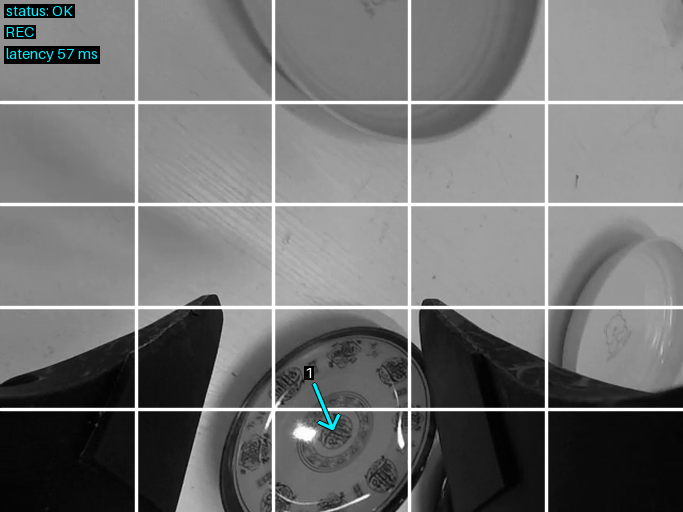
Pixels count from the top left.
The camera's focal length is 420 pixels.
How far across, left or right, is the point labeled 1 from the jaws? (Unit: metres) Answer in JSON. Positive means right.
{"right_m": 0.005}
